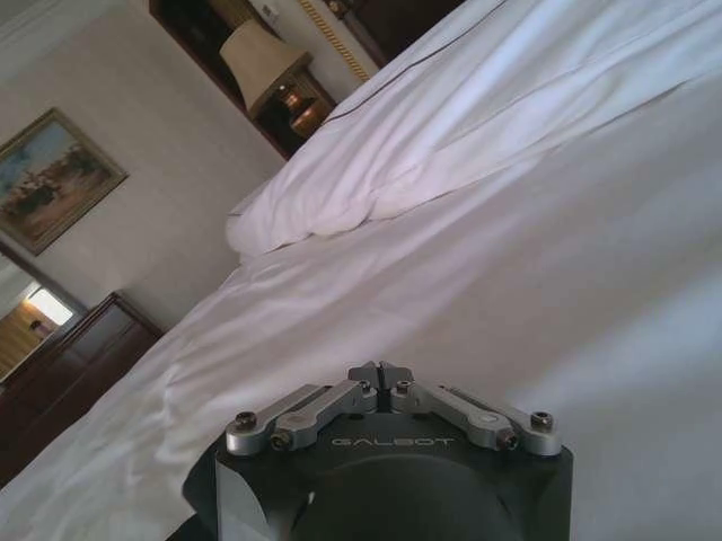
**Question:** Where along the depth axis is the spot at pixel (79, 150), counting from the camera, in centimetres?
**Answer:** 296.1

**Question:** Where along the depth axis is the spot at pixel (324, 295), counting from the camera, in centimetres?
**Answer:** 52.3

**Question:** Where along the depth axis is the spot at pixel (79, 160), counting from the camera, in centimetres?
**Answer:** 296.1

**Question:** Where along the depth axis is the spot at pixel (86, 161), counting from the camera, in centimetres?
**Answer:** 297.6

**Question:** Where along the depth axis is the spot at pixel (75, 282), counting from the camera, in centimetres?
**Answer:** 295.3

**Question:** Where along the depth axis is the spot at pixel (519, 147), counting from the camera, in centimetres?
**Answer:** 37.8

